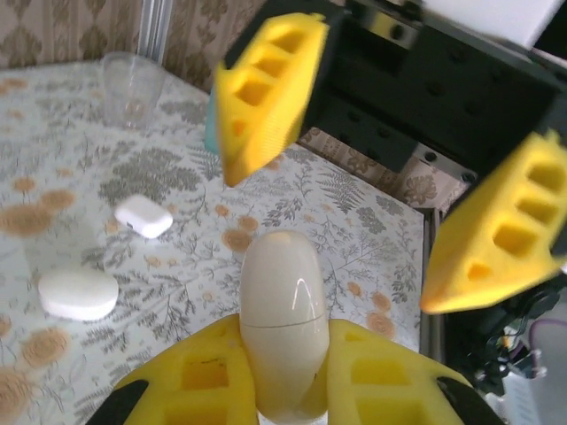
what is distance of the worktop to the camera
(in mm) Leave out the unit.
500

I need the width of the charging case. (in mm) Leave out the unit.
39

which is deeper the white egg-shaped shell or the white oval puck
white oval puck

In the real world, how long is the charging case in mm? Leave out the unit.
56

